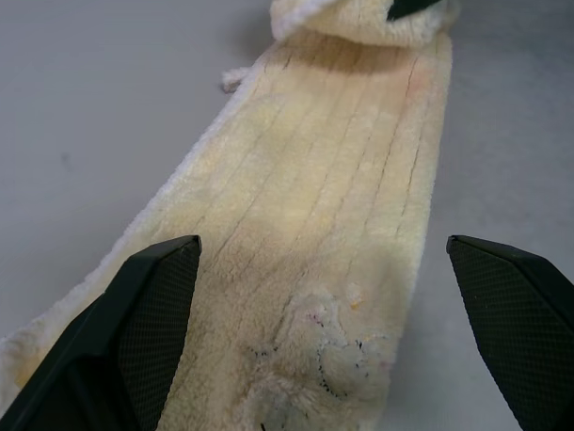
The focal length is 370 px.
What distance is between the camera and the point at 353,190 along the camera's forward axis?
155mm

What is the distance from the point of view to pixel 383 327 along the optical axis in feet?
0.387

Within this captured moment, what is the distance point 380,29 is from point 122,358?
196 millimetres

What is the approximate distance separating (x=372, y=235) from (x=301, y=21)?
0.125 meters

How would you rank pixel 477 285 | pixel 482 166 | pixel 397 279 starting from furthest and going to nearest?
1. pixel 482 166
2. pixel 397 279
3. pixel 477 285

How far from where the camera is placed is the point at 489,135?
0.198 metres

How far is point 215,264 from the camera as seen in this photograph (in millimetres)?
126

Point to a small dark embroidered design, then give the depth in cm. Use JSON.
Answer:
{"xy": [326, 354], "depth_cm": 10.9}

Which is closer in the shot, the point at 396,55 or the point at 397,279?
the point at 397,279

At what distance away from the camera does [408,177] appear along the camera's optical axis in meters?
0.162

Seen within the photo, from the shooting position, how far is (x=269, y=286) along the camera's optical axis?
0.404 ft

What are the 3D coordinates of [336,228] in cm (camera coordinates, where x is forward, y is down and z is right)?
(14.2, 0.5, 1.9)

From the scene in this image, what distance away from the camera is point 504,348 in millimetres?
78

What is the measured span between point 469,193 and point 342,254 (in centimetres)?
7.8

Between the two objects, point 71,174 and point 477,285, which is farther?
point 71,174

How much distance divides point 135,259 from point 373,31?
177 millimetres

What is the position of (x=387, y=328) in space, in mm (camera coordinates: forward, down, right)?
(118, 36, 32)

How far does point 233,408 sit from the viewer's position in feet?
0.314
